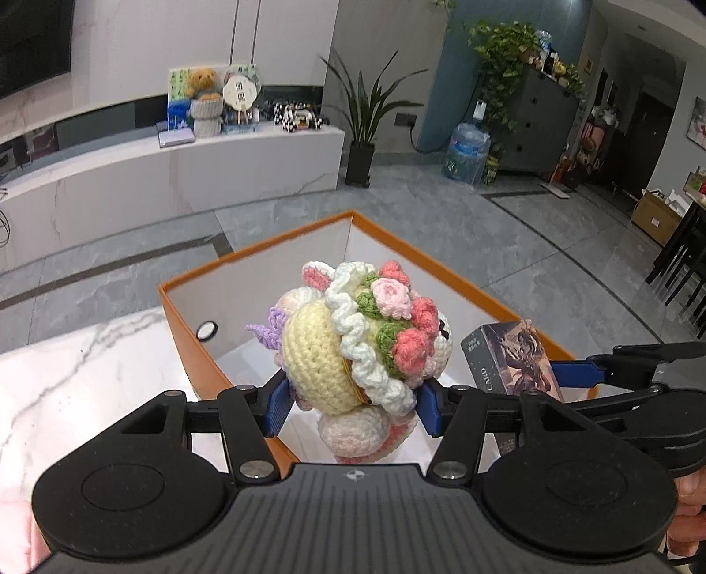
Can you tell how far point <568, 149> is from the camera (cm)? 288.8 centimetres
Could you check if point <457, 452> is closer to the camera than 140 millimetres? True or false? True
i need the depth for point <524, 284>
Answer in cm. 127.2 centimetres
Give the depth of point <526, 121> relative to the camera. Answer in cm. 195.0 centimetres
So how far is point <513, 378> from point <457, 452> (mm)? 128 millimetres
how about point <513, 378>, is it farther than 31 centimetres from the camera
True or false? False
